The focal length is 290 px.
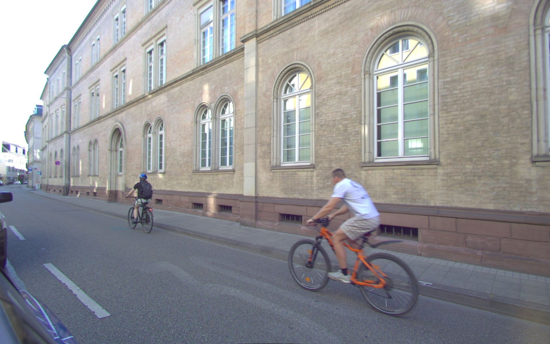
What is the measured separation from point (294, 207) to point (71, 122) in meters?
28.7

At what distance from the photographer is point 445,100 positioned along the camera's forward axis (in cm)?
532

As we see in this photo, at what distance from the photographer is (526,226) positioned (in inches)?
176

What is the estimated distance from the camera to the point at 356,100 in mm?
6616

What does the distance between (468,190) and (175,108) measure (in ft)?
38.9

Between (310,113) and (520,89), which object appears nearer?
(520,89)

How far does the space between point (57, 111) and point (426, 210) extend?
123 feet

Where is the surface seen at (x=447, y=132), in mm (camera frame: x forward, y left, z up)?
(5347, -3315, 709)

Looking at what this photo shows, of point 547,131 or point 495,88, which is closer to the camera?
point 547,131

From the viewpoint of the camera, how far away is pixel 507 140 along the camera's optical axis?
4.73 metres

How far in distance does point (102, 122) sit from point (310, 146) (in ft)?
60.6

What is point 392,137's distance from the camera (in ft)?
22.1

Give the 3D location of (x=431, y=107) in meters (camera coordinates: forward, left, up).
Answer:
(6.19, -3.47, 1.35)

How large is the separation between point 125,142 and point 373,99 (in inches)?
616

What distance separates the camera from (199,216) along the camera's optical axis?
11.2m

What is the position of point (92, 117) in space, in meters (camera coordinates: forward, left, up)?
(23.43, 14.59, 4.28)

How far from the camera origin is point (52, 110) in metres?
32.6

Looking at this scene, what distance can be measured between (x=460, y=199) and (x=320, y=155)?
313 centimetres

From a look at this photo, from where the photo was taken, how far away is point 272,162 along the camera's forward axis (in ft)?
27.6

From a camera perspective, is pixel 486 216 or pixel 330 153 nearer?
pixel 486 216

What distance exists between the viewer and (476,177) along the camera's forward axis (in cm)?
502

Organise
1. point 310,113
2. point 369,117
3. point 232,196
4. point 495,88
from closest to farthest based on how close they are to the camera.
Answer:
point 495,88 → point 369,117 → point 310,113 → point 232,196

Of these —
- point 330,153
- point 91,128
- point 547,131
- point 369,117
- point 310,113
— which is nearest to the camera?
point 547,131
